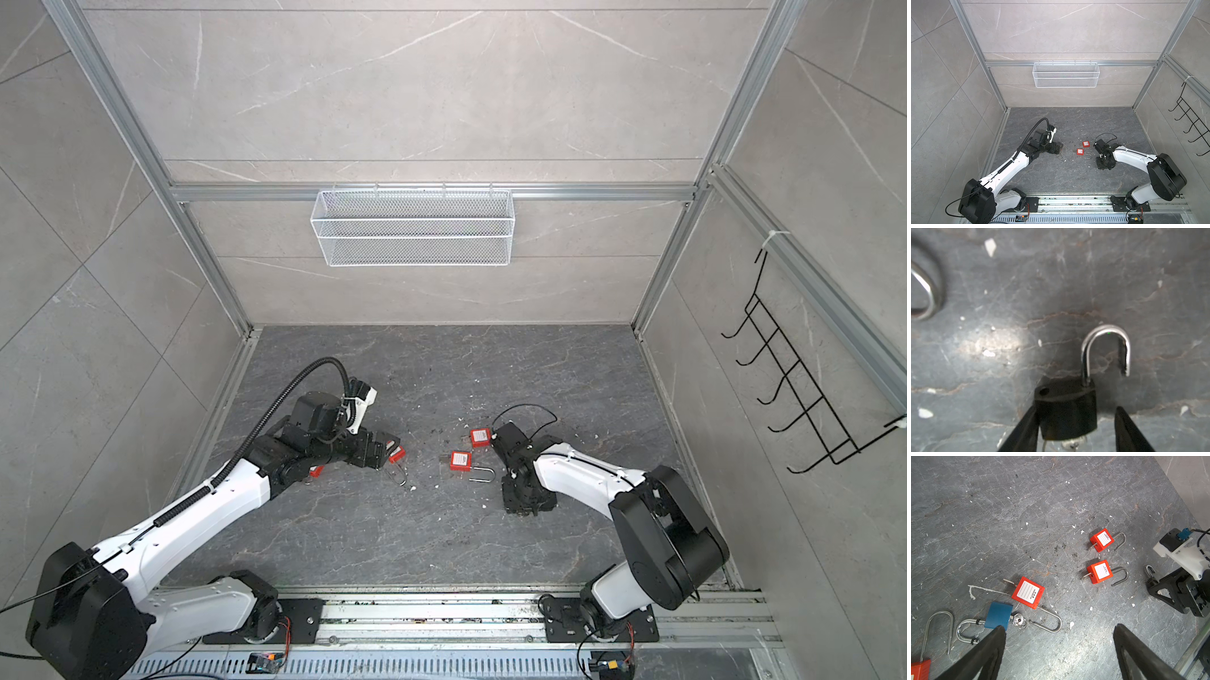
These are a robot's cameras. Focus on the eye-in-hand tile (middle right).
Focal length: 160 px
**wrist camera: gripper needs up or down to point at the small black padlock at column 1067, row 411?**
Up

